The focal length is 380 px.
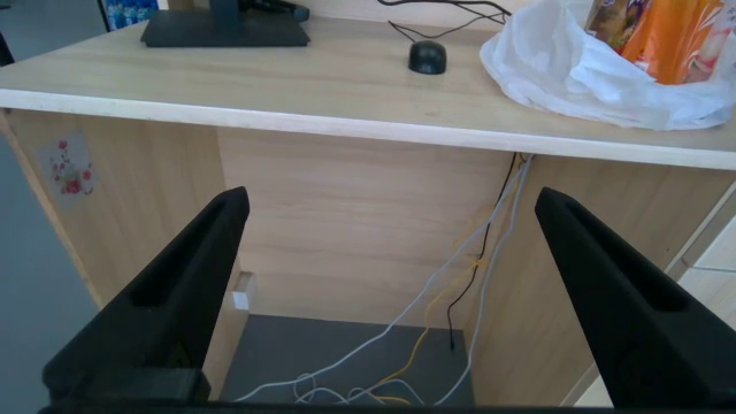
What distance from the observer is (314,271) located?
1.130 metres

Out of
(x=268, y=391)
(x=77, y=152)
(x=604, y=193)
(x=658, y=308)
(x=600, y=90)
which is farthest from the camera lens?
(x=268, y=391)

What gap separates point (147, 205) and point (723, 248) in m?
0.835

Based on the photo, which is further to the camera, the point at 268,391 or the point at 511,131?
the point at 268,391

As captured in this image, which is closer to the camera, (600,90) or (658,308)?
(658,308)

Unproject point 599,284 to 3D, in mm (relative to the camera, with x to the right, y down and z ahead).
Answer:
(61, 17, 97)

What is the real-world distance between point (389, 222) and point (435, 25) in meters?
0.478

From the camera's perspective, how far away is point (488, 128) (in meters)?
0.359

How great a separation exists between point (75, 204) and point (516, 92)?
60.9 cm

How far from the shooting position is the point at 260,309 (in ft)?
4.144

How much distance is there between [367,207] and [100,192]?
57.0cm

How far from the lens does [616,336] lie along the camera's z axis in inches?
3.53

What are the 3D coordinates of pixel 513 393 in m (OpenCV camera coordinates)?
(0.349, 0.410, 0.868)

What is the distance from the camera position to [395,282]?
3.716ft

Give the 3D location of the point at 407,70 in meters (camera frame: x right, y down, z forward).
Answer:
(0.057, -0.190, 0.483)

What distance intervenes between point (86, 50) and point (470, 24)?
0.637 meters

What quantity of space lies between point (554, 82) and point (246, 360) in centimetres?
111.3

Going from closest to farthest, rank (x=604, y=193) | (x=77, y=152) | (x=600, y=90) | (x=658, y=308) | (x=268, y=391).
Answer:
(x=658, y=308) → (x=600, y=90) → (x=77, y=152) → (x=604, y=193) → (x=268, y=391)

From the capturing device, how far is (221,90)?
0.390 metres

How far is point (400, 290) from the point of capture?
1157 mm

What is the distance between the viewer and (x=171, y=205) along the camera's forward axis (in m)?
0.718

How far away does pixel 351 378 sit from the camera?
1.116 m

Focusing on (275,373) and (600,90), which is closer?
(600,90)
